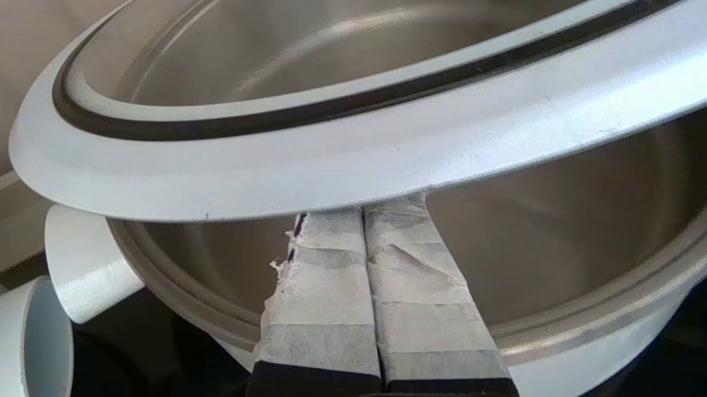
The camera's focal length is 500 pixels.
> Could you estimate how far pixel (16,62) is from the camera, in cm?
36.0 cm.
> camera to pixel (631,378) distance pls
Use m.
0.265 m.
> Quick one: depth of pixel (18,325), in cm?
21.3 cm.
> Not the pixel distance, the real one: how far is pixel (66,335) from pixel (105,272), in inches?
1.7 in.
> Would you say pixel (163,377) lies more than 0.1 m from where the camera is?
Yes.
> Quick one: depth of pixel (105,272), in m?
0.229 m.
